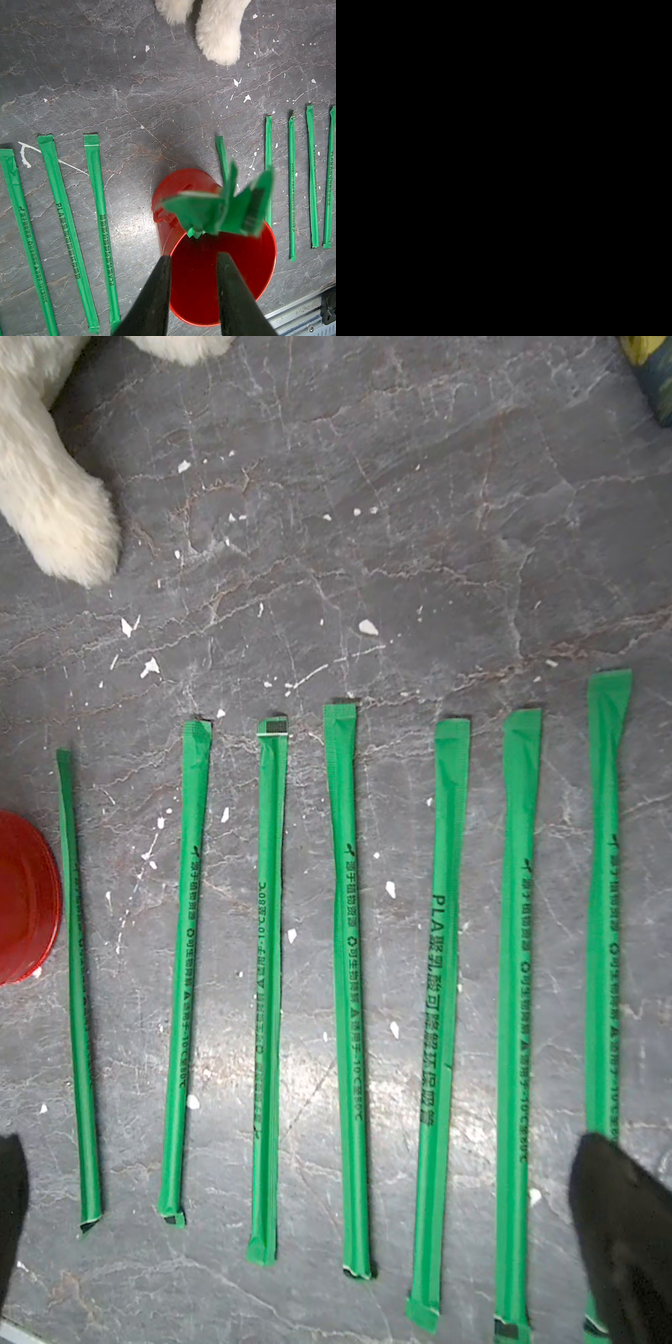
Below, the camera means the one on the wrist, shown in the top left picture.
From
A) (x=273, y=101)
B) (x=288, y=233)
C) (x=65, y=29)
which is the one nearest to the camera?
(x=65, y=29)

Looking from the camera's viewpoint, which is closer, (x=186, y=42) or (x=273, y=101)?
(x=186, y=42)

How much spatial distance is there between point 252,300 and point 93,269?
0.230 metres

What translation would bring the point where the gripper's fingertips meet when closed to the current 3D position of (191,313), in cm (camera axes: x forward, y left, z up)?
(5.5, -0.5, -6.0)

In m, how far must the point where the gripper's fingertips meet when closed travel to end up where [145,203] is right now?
0.148

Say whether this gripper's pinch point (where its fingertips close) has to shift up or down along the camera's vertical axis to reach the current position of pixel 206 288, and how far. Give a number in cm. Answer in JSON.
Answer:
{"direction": "down", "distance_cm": 5.8}

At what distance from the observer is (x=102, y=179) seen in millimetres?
224

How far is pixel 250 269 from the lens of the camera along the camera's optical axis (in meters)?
0.168

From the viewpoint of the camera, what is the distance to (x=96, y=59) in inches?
7.73

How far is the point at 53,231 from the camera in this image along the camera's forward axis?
0.229m

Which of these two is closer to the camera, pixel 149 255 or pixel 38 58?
pixel 38 58

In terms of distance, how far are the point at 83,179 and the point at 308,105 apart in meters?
0.312

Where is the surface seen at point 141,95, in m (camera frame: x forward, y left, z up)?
(0.209, 0.028, 0.075)

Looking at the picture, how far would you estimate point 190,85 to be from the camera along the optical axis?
0.215m

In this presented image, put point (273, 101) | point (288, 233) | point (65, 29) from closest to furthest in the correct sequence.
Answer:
point (65, 29), point (273, 101), point (288, 233)

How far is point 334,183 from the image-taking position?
0.942ft

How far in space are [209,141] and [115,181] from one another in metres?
0.121

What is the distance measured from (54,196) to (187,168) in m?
0.146

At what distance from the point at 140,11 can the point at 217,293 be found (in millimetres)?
267

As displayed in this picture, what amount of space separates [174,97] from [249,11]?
132 mm

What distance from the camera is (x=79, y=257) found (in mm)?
238

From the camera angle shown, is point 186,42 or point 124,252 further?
point 124,252

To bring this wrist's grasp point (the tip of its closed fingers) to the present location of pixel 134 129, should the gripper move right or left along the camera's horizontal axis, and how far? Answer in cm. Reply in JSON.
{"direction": "left", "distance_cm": 5.0}

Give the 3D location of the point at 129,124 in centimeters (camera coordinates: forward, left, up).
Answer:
(21.5, 4.1, 4.6)

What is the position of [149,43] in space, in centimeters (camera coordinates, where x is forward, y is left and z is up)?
(19.9, 1.8, 12.3)

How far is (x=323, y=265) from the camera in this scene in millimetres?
326

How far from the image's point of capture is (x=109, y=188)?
0.747ft
